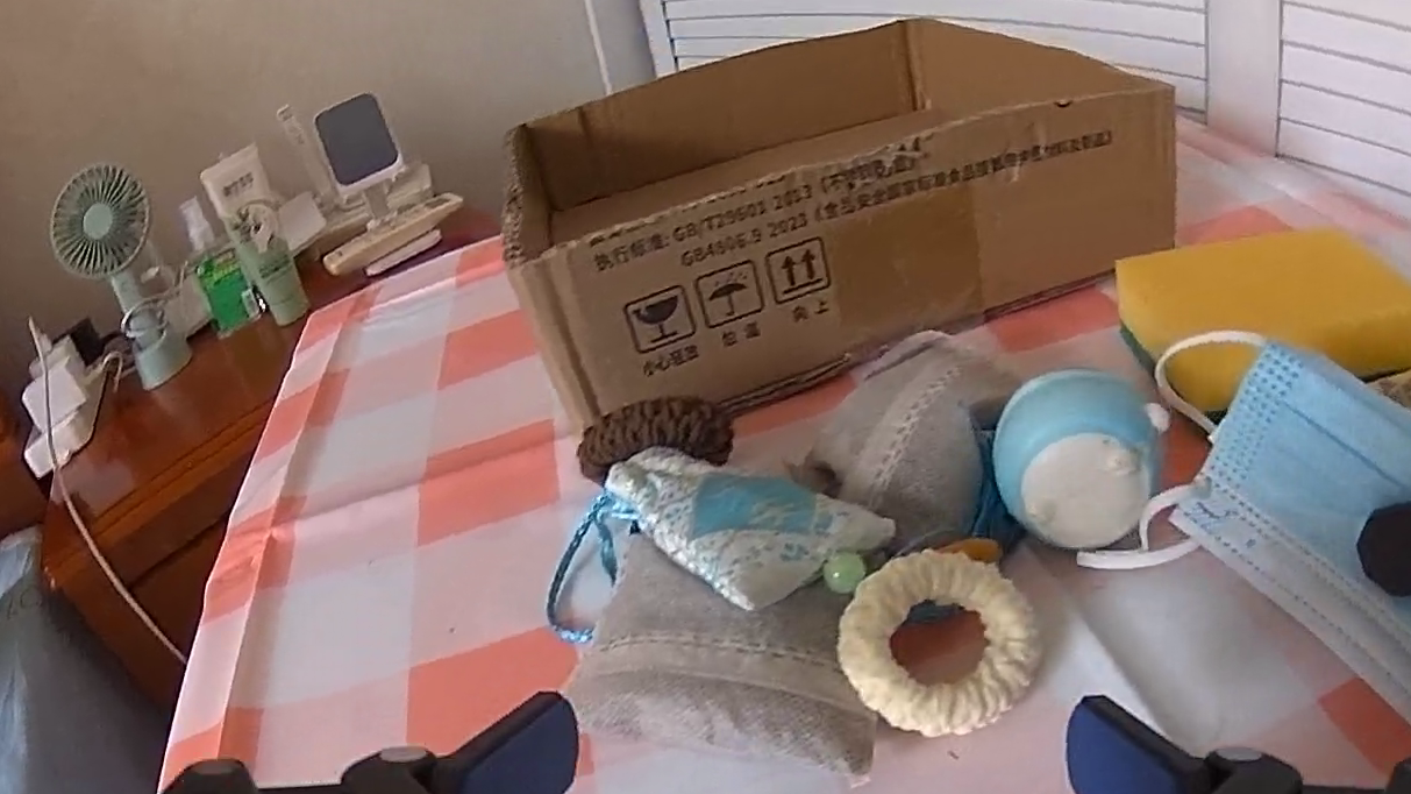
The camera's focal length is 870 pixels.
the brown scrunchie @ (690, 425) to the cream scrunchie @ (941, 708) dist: 116 mm
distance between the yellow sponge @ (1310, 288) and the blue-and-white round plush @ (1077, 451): 127 mm
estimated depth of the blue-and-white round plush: 205 mm
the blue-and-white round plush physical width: 43 mm
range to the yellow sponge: 253 mm
